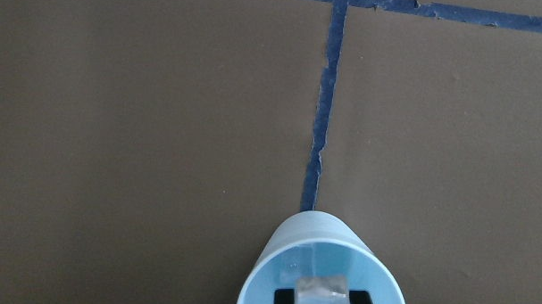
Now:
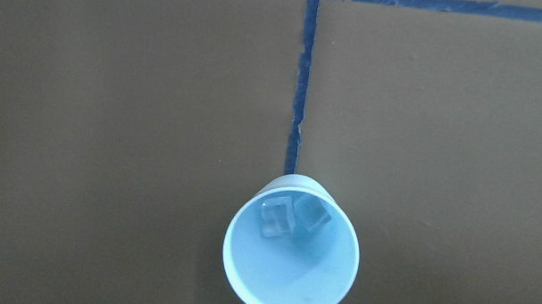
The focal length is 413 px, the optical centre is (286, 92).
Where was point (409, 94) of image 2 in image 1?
[449, 120]
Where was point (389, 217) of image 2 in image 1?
[423, 265]
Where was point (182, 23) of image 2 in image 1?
[186, 29]
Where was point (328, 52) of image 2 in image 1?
[355, 68]
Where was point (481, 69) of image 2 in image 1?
[533, 93]
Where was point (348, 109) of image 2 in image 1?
[378, 135]
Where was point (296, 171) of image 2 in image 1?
[314, 207]
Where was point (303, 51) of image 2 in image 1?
[326, 66]
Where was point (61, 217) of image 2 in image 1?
[30, 255]
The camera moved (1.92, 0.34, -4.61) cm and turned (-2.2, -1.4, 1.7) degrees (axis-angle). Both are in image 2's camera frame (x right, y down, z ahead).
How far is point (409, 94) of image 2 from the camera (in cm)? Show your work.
Same point in image 1: (449, 120)
Lens distortion: small
With the camera's turn undone = (449, 120) rotated by (2.2, 1.4, -1.7) degrees = (461, 99)
Parallax in x = 461 - 409 = 52 px
Pixels from centre = 461 - 286 = 175 px
Depth = (focal length · move right - pixels from centre · move ahead) / parallax = (413 · 1.92 - 175 · (-4.61)) / 52 = (792.96 - (-806.75)) / 52 = 1599.71 / 52 = 30.8 cm
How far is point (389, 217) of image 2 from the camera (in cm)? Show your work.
Same point in image 1: (423, 265)
Lens distortion: small
With the camera's turn undone = (423, 265) rotated by (2.2, 1.4, -1.7) degrees = (437, 244)
Parallax in x = 437 - 389 = 48 px
Pixels from centre = 437 - 286 = 151 px
Depth = (focal length · move right - pixels from centre · move ahead) / parallax = (413 · 1.92 - 151 · (-4.61)) / 48 = (792.96 - (-696.11)) / 48 = 1489.07 / 48 = 31.0 cm
